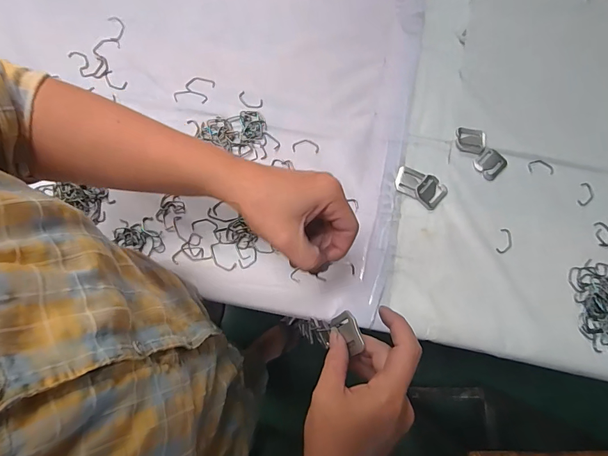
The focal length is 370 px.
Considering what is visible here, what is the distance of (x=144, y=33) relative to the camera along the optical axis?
52.5cm

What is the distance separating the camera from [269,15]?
1.753 feet

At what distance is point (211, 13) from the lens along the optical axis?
53.4 cm

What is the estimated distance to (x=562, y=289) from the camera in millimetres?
448

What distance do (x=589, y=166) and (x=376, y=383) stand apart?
448mm

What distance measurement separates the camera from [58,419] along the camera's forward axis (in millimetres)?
180

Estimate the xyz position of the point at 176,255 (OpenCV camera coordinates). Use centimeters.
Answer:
(-15.6, 3.4, 44.7)

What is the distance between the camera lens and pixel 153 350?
0.842 feet

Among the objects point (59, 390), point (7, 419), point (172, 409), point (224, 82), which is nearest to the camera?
point (7, 419)

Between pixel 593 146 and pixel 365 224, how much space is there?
332 millimetres

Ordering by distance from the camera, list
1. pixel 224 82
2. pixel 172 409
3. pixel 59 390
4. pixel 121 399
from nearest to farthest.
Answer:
pixel 59 390
pixel 121 399
pixel 172 409
pixel 224 82

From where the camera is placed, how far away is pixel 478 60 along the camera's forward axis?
20.79 inches

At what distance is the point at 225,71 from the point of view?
20.13 inches

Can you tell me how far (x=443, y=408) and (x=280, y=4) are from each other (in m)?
1.091

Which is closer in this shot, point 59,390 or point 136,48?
point 59,390

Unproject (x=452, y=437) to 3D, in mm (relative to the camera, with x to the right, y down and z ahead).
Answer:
(423, 594, 1041)

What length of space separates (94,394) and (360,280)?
1.004ft

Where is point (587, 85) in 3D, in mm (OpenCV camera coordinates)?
(399, -201, 516)

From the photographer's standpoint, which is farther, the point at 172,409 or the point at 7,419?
the point at 172,409

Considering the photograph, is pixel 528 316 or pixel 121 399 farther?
pixel 528 316

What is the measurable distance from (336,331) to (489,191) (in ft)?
1.004

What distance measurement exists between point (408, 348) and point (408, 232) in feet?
0.751

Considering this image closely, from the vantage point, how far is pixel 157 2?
1.772ft
